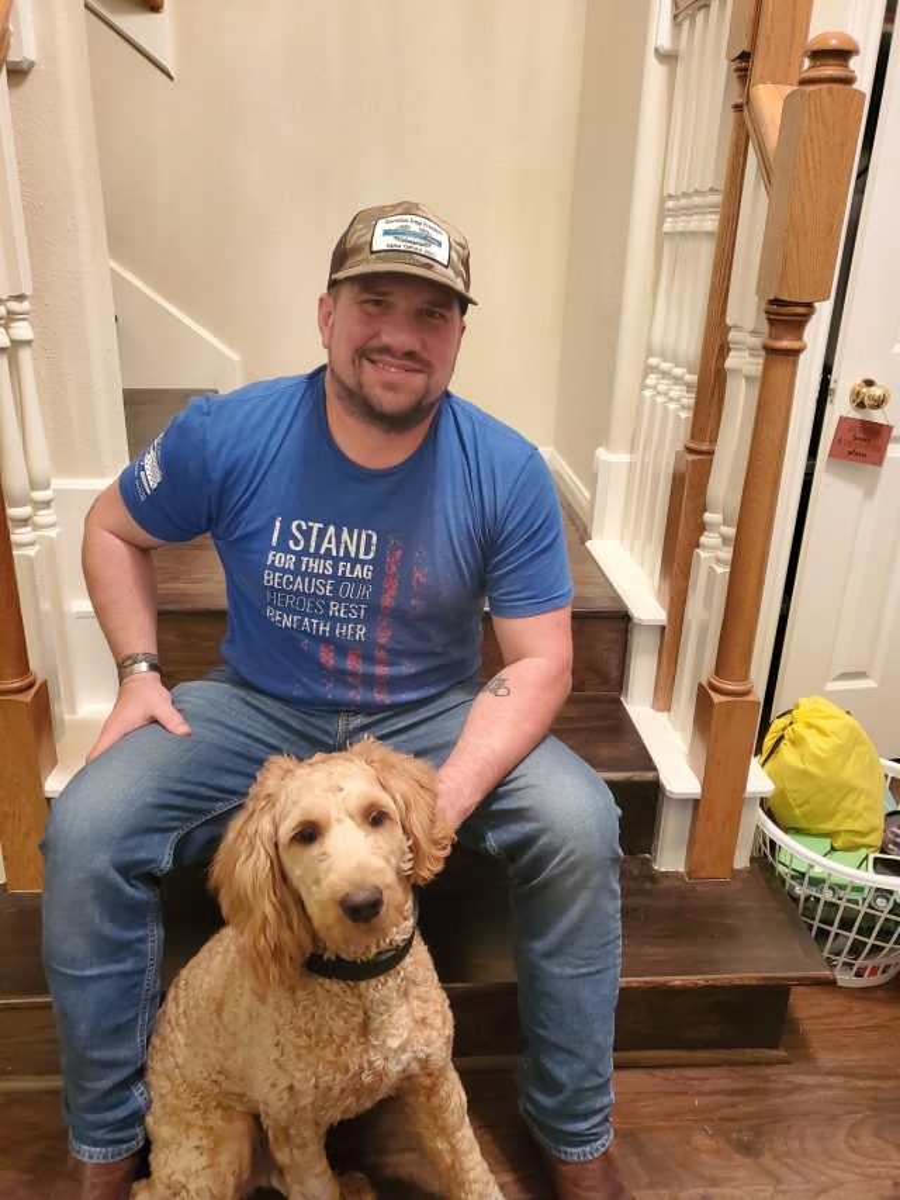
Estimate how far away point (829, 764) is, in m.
1.823
